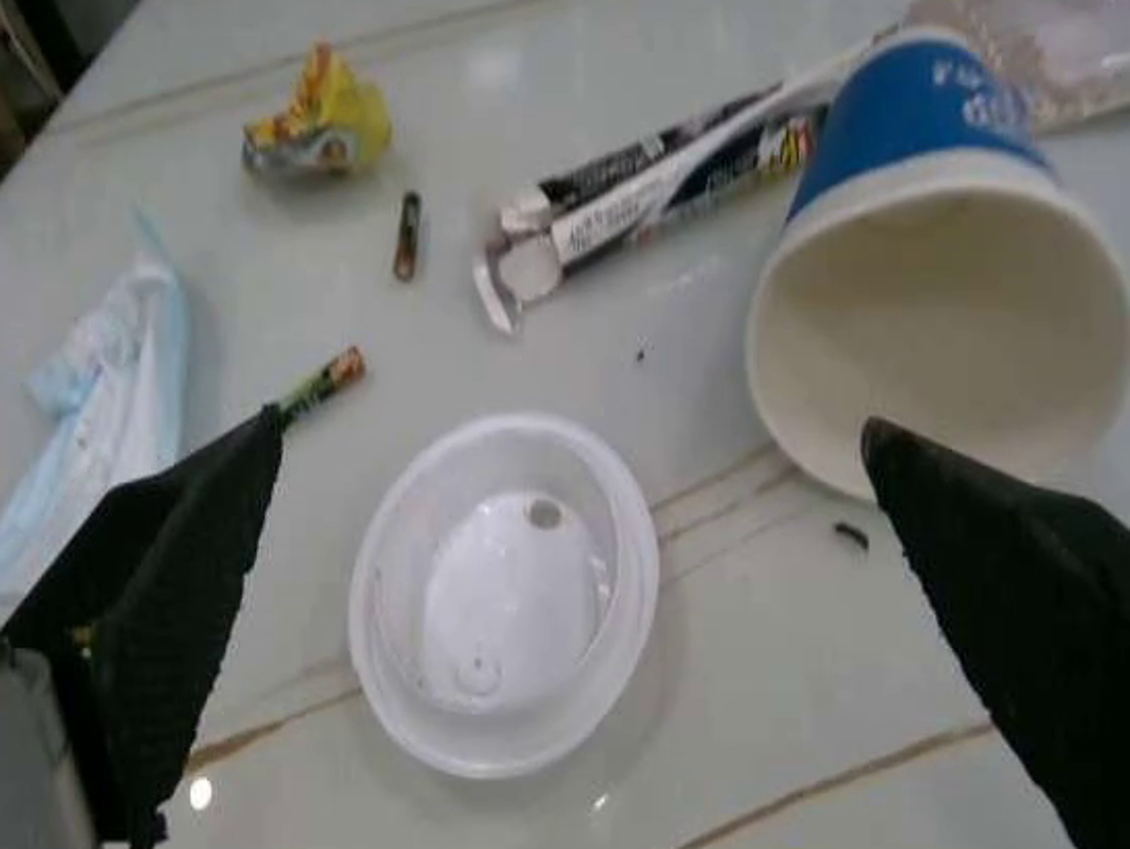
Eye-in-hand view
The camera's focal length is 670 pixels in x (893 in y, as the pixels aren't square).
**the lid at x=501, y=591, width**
9.1 centimeters.

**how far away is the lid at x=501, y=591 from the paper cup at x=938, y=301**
14.3 centimeters.

